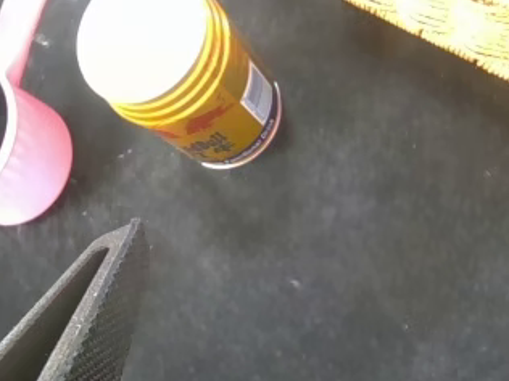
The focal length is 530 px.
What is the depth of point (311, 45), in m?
0.285
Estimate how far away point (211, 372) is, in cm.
28.5
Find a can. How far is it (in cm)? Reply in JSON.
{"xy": [176, 71], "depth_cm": 20.5}
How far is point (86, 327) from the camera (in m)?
0.093
